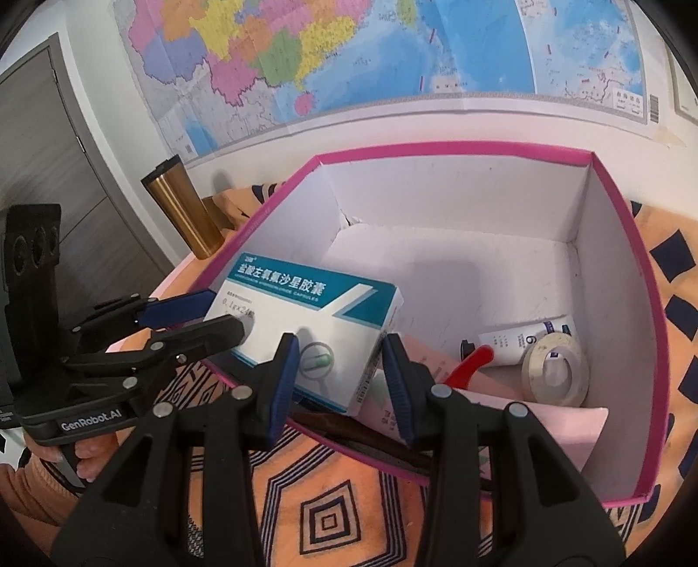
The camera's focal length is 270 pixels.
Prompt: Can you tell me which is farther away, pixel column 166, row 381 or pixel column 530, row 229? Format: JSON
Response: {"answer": "pixel column 530, row 229"}

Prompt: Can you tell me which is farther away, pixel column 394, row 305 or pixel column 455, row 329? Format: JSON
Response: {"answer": "pixel column 455, row 329"}

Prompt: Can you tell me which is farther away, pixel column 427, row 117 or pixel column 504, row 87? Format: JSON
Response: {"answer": "pixel column 427, row 117"}

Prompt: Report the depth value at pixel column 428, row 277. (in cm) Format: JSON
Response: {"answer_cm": 24.6}

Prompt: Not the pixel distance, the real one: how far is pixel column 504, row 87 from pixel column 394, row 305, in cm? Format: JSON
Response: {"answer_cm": 22.9}

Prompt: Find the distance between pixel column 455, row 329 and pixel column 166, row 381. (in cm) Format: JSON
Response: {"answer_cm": 20.2}

